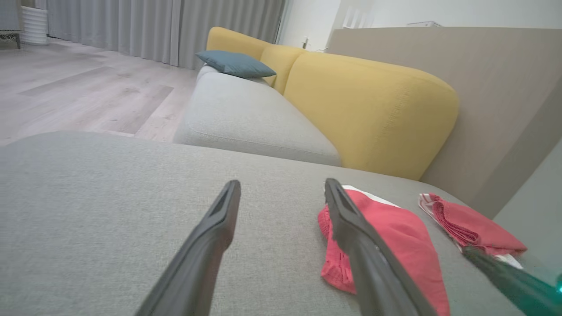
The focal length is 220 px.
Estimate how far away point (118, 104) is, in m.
1.429
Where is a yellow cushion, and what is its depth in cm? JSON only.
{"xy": [381, 106], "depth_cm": 69.7}
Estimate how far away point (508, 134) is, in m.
0.615
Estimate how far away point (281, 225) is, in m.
0.290
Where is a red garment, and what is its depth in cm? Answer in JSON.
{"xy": [463, 218], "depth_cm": 40.9}
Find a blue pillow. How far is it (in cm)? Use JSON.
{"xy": [235, 64], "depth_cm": 157.6}
